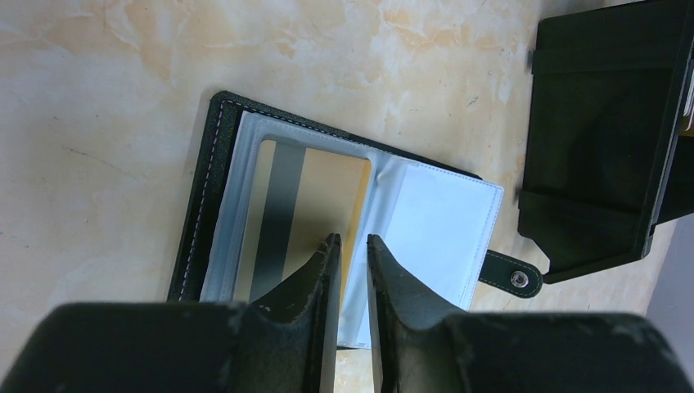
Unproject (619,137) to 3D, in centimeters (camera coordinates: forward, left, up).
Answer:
(19.1, -14.6, 3.2)

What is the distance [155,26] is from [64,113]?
1.42 inches

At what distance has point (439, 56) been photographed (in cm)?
17.6

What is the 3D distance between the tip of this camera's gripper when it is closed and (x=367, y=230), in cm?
1.5

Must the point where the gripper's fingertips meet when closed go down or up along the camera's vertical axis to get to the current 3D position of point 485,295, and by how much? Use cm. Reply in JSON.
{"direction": "down", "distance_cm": 5.2}

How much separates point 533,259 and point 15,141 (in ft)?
1.030

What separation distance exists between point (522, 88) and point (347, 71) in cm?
13.6

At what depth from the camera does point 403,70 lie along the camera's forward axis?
165 mm

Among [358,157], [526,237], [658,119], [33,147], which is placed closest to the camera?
[33,147]

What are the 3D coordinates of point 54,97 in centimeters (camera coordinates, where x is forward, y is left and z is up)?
(9.6, 8.2, 2.7)

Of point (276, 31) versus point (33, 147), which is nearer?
point (33, 147)

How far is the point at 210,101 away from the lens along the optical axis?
117mm

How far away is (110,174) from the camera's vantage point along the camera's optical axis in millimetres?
107

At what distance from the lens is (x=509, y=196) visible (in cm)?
24.4

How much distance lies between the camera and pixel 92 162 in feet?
0.340

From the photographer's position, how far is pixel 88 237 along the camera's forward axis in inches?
4.21

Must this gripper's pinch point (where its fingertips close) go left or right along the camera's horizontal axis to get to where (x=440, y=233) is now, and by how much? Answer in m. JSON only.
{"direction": "right", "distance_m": 0.044}

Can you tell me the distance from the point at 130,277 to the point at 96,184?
32 mm

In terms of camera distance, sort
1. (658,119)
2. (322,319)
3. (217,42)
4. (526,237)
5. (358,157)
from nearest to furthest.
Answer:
(322,319), (217,42), (358,157), (658,119), (526,237)

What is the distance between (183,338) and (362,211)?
5.01 inches

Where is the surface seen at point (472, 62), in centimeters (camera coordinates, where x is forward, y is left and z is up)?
(19.1, -6.5, 7.3)

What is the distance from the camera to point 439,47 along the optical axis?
6.88 inches

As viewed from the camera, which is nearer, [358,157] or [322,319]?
[322,319]

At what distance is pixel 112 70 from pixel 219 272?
0.071m

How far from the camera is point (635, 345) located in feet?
0.101

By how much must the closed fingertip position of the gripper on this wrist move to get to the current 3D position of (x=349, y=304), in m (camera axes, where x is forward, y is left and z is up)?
(0.018, 0.002, -0.032)
